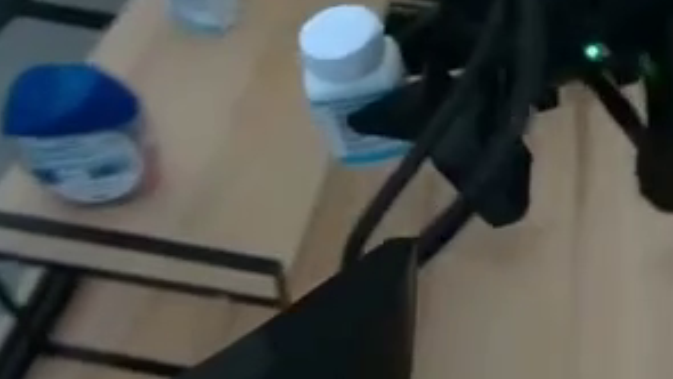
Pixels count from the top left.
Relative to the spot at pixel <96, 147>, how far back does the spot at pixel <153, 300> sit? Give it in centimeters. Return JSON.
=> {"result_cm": 17.4}
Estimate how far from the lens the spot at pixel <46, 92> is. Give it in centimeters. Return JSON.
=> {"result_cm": 43.4}
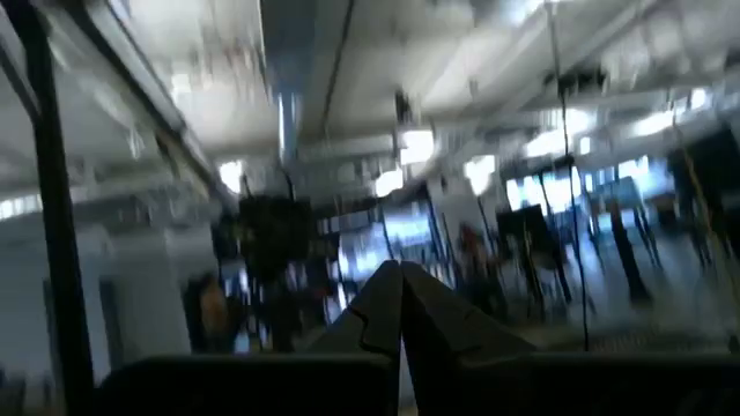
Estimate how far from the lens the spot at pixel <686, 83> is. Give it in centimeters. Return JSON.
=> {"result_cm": 333.6}
